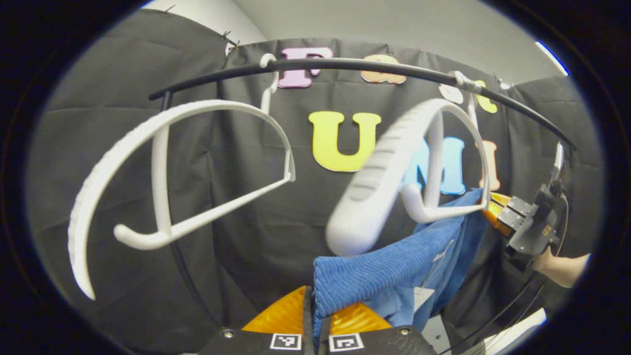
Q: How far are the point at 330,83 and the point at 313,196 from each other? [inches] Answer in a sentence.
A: It comes to 24.7 inches.
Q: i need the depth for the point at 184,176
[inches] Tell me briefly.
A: About 28.1 inches from the camera.
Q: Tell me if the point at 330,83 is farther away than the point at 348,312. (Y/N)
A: Y.
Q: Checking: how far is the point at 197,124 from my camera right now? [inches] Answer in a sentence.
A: The point at 197,124 sits about 30.4 inches away.
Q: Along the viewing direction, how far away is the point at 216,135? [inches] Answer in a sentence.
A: It's roughly 33.4 inches from the lens.
